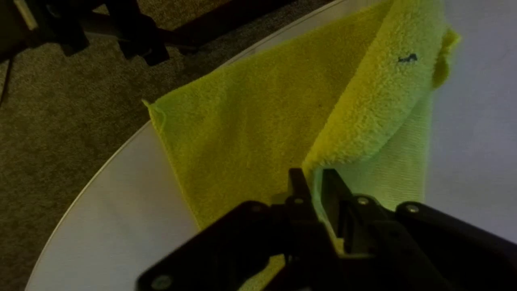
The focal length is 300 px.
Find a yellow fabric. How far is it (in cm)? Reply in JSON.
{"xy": [318, 105], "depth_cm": 22.2}
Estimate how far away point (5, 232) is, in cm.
139.3
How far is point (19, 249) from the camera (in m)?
1.418
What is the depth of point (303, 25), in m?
0.208
